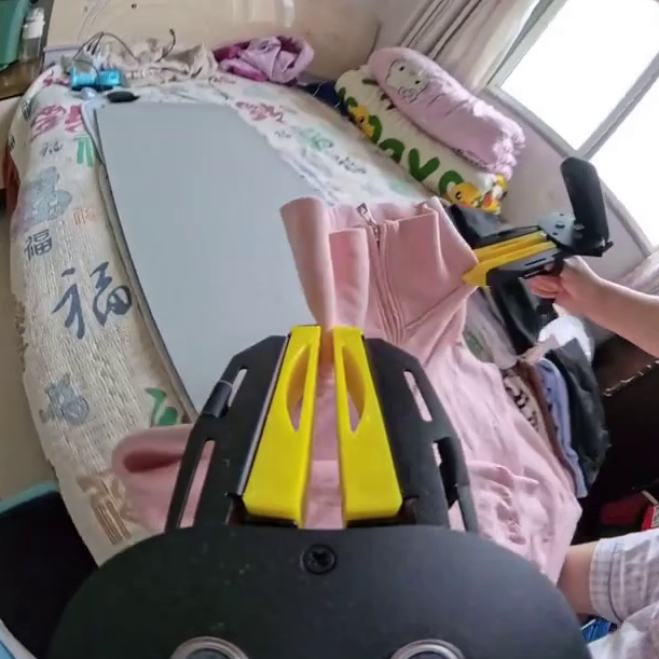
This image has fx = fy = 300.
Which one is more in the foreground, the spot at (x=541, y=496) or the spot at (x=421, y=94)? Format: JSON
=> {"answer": "spot at (x=541, y=496)"}
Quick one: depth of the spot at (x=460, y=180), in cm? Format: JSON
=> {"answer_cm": 99.1}
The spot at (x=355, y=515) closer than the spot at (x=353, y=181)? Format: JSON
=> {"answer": true}
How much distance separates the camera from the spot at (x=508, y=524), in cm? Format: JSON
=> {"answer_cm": 34.0}
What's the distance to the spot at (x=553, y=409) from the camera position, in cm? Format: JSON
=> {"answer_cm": 52.4}
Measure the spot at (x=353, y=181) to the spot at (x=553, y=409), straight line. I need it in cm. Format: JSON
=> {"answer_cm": 74.1}
